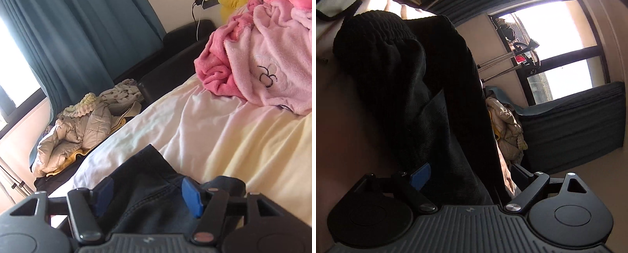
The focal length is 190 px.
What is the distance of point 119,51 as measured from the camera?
1.501 metres

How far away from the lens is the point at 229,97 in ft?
1.354

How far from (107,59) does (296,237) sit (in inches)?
62.76

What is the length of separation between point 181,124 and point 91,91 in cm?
120.6

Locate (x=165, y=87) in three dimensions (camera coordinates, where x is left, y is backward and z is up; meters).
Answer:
(-0.048, -0.946, 0.197)

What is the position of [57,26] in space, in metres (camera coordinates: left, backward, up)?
(0.751, -1.194, 0.790)

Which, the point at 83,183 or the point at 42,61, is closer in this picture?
the point at 83,183

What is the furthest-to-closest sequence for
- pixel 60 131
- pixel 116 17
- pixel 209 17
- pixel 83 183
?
pixel 116 17
pixel 209 17
pixel 60 131
pixel 83 183

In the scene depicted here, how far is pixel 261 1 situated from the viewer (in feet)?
1.436

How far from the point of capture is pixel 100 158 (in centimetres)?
44.7

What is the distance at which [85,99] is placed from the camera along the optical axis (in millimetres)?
1052

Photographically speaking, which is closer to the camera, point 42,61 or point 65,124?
point 65,124

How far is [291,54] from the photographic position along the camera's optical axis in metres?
0.276

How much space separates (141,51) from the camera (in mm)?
1595

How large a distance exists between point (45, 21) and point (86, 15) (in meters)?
0.345

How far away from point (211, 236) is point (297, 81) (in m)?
0.361

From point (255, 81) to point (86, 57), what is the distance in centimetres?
132.7

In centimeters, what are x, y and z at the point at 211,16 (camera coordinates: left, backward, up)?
(-38.0, -110.1, 74.5)

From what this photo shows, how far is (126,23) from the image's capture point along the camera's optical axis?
4.841ft

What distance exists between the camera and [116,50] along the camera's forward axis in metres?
1.487

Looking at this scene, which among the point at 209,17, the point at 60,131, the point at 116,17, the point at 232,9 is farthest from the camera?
the point at 116,17

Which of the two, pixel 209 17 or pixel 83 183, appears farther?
pixel 209 17

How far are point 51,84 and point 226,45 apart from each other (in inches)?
49.72
